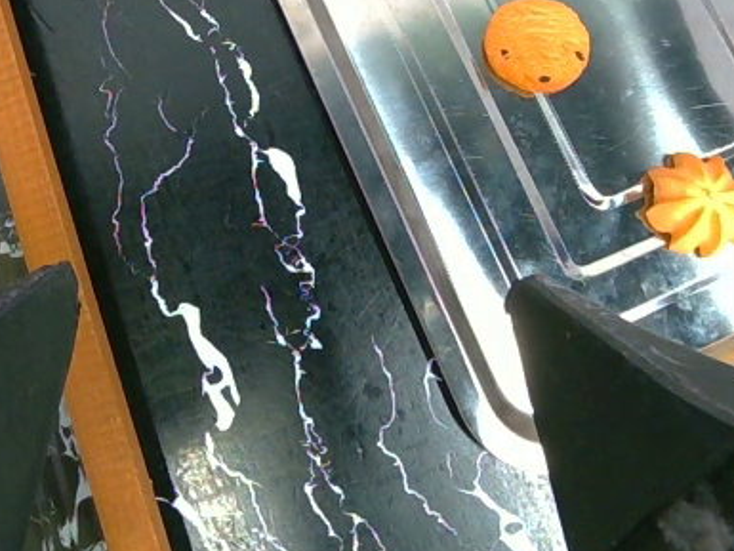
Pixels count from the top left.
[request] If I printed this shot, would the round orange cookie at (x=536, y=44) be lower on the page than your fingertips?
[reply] No.
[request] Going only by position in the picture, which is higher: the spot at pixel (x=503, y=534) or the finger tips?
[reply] The finger tips are higher in the picture.
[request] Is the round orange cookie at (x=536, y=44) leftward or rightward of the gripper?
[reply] Going by the photo, right.
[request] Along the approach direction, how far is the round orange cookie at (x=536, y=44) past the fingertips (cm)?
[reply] 16.8 cm ahead.
